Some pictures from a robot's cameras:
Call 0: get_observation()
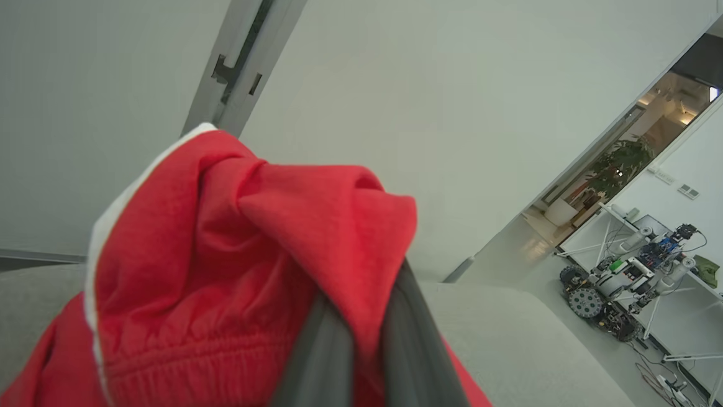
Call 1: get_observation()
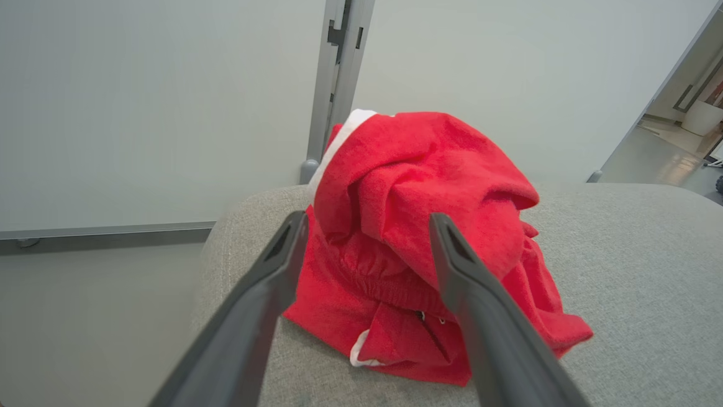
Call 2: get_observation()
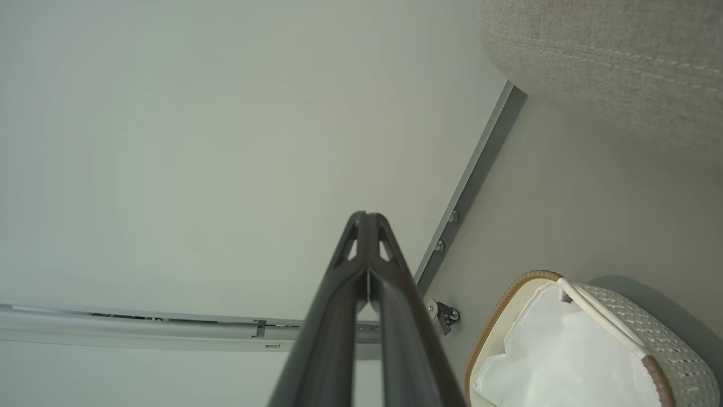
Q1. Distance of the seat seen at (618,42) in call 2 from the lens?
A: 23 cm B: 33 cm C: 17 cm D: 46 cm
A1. C: 17 cm

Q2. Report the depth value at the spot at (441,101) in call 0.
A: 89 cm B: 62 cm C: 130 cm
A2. B: 62 cm

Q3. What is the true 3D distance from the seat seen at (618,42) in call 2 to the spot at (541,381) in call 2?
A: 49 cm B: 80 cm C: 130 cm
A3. A: 49 cm

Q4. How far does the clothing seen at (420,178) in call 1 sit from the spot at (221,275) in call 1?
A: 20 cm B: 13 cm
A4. A: 20 cm

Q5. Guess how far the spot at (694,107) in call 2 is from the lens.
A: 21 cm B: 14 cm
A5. B: 14 cm

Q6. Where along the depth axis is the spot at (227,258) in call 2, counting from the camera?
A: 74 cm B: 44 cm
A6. A: 74 cm

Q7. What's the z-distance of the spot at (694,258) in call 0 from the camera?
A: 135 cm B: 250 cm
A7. B: 250 cm

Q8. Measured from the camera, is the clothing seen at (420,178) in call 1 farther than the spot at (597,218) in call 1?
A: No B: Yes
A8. A: No

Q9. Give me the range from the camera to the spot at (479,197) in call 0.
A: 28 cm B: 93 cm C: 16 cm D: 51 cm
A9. B: 93 cm

